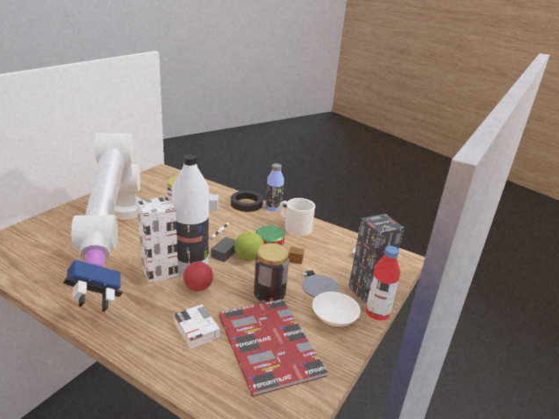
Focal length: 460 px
How much distance separates the camera from the spot at pixel (166, 242)? Answer in a sentence.
Answer:
In this image, the depth of the spot at pixel (166, 242) is roughly 1.098 meters.
What is the direct line distance between the jar seen at (271, 272) and the block seen at (223, 250)? Answer in a sentence.
Answer:
The straight-line distance between the jar seen at (271, 272) and the block seen at (223, 250) is 0.228 meters.
i need the depth for the jar seen at (271, 272)
Answer in a sentence.
Answer:
Measured from the camera, the jar seen at (271, 272) is 1.052 meters away.
What's the z-distance of the block seen at (223, 250) from the camera? Answer in a sentence.
Answer:
The block seen at (223, 250) is at a depth of 1.234 meters.
